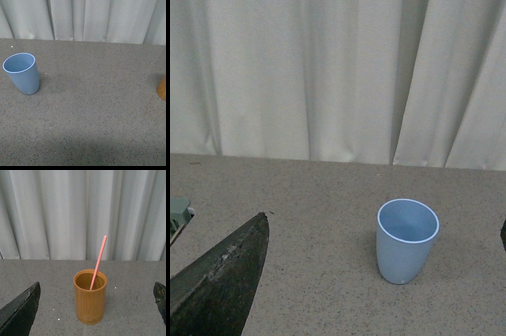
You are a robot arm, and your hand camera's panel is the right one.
**Estimate the camera's range to the point at (310, 161). (in centimeters) Round it.**
65

**I need to know if the point at (278, 273) is closer than 30 centimeters to the camera. Reply YES or NO.**
NO

**Find the depth of the point at (443, 276). (in centimeters) Round it.**
40

**What's the distance from my viewpoint to the point at (429, 306), in centimeters? Round it.**
36

**What's the camera depth reading for the point at (474, 84), in centimeters? Round it.**
53

**what depth is the point at (231, 186) at
(in centimeters) Round it.**
57

**what is distance of the point at (214, 21) to the camera
(in centimeters) Round it.**
53

